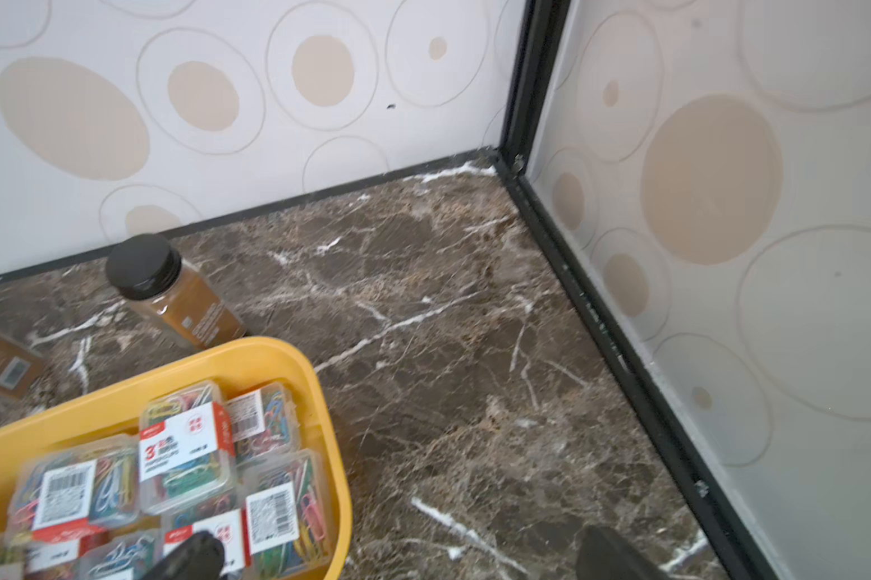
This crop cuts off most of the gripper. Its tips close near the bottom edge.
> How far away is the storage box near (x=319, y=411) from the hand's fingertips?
14.8 cm
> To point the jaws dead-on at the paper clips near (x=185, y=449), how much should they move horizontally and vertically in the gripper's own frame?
Left by 14.1 cm and down by 8.2 cm
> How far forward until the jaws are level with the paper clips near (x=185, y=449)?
12.2 cm
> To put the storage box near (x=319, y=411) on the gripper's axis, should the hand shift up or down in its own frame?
Down
